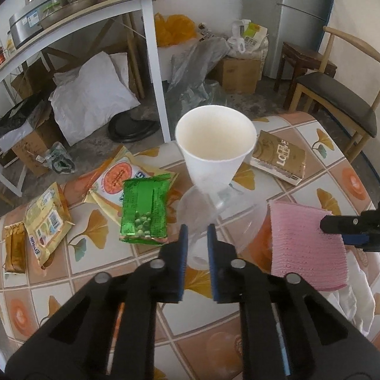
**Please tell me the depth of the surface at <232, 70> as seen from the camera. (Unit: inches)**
38.2

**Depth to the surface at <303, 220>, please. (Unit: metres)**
0.164

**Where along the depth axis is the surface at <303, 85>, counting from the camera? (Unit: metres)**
0.521

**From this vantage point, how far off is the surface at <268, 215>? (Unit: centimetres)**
19.5

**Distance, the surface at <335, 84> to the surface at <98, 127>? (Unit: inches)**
54.7

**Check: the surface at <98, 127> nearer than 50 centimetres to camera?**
no

